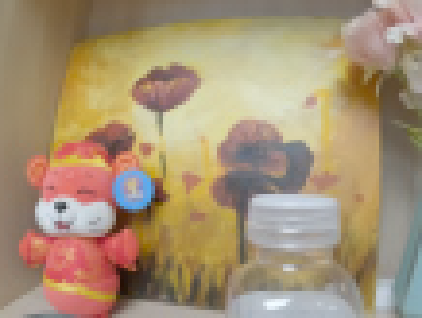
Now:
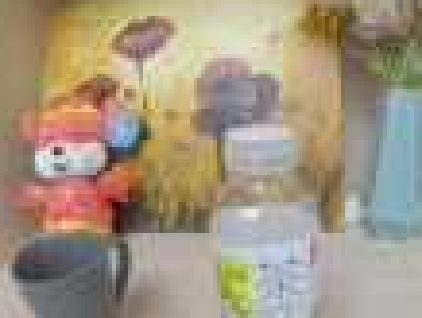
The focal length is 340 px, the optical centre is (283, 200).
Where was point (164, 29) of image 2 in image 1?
[189, 80]
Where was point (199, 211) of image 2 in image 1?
[214, 289]
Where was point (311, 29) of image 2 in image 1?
[352, 93]
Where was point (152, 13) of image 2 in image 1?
[177, 60]
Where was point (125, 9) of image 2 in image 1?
[149, 53]
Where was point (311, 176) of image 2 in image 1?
[343, 260]
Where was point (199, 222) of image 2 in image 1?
[213, 301]
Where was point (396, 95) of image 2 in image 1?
out of view
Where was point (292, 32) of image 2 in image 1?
[330, 96]
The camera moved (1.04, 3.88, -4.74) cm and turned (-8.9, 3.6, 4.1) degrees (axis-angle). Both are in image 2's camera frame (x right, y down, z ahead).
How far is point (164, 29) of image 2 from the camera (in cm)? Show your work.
Match in image 1: (189, 80)
Lens distortion: too large to triangulate
Estimated depth ≈ 44.0 cm
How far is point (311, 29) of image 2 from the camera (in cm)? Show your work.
Match in image 1: (352, 93)
Lens distortion: too large to triangulate
Estimated depth ≈ 43.3 cm
